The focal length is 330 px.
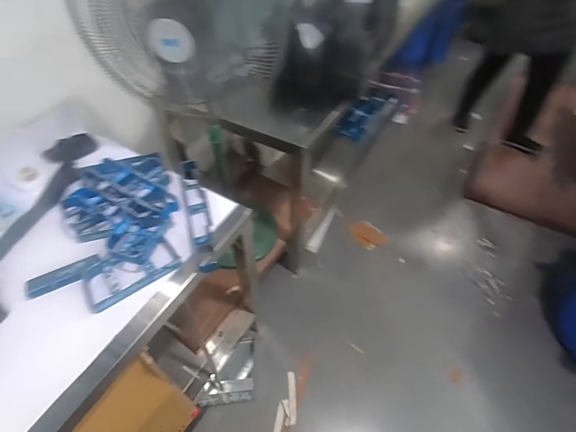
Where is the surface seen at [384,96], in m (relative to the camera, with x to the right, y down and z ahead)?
(0.583, -0.737, 2.124)

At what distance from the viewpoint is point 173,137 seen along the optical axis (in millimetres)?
1460

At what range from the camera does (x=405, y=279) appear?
68.00 inches

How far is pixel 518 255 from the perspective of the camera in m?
1.708

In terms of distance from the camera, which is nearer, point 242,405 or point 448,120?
point 242,405

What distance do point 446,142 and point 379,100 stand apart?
458 mm

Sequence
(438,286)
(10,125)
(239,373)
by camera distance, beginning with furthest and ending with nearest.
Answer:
(438,286)
(239,373)
(10,125)

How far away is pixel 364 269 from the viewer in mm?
1728

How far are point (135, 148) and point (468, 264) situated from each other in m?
1.624

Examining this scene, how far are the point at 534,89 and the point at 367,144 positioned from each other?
2.667 feet

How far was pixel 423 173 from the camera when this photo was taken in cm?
200.7

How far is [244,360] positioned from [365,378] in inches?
20.38

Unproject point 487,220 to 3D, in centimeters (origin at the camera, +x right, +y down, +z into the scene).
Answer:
(99.6, 2.5, 179.5)

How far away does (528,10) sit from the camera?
1556 millimetres

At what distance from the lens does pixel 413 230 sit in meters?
1.884

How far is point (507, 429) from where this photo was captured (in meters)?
1.424

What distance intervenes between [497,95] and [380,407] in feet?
5.675

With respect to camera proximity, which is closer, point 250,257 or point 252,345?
point 250,257

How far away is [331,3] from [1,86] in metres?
1.190

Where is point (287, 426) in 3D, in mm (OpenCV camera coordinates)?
(-8, 799, 1274)

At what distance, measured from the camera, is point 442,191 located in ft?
6.411

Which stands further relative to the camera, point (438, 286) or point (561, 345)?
point (438, 286)

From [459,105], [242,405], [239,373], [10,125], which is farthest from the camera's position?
[459,105]
